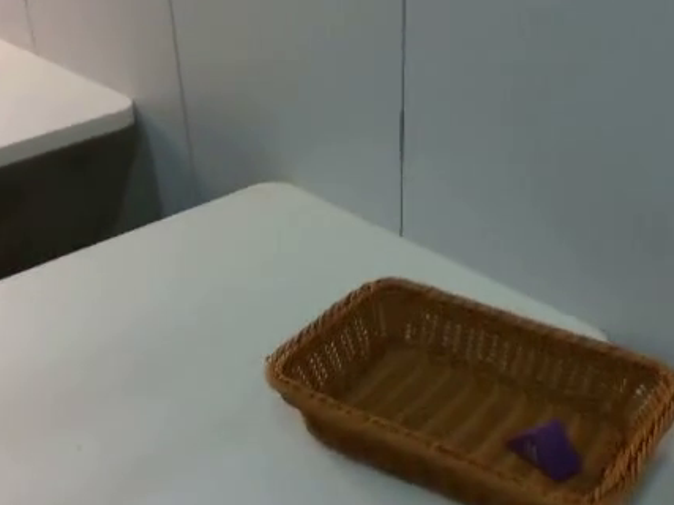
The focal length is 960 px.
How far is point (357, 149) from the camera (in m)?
1.081
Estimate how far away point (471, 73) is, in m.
0.915
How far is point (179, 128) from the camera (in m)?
1.329
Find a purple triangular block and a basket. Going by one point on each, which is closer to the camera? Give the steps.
Purple triangular block: pixel (545, 447), depth ≈ 73.5 cm
Basket: pixel (415, 377), depth ≈ 84.6 cm
Compare the depths: 73.5 < 84.6
Closer: purple triangular block
